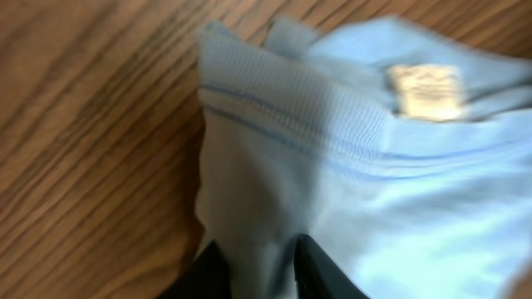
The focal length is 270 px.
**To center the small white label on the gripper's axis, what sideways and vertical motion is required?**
8.3 cm right / 4.3 cm up

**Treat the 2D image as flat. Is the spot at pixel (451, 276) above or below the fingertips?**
below

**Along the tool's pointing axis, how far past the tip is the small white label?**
6.8 cm

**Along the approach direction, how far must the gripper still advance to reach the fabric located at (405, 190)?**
5.1 cm

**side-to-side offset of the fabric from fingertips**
7.6 cm right

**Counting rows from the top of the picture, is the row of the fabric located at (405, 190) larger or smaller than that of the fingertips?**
smaller

